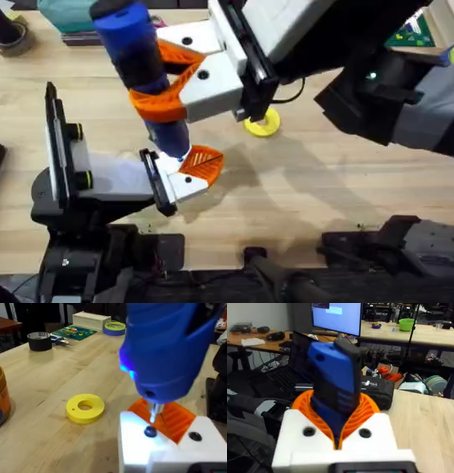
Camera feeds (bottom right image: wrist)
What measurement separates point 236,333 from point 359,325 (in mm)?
1534

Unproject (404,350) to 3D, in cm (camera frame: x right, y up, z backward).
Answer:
(103.6, 62.0, -285.8)

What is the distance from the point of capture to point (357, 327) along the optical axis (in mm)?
1453

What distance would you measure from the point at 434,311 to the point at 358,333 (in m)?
5.431

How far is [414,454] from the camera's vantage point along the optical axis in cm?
57.6

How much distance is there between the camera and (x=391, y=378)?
116.8cm

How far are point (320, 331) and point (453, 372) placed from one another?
5.615ft

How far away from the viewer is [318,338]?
6.412 feet

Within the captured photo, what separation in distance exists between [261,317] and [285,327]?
0.729m

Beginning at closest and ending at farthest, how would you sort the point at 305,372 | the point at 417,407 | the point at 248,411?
the point at 248,411, the point at 417,407, the point at 305,372

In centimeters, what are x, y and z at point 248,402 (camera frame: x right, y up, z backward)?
(-22.8, -3.7, -41.8)

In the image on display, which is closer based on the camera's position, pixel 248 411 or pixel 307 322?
pixel 248 411

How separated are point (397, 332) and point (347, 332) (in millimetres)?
1176

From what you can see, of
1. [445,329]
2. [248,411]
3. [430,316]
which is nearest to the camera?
[248,411]

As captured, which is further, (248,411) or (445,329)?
(445,329)

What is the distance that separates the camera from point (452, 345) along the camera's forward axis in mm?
2070

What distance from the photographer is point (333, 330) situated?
164.4 centimetres

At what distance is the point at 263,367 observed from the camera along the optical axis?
2949 mm

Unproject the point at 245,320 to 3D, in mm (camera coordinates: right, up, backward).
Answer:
(-1367, 969, -2395)

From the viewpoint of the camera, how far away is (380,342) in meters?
2.188

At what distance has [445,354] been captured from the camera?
3.862 m

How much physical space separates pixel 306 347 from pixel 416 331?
2.185 m
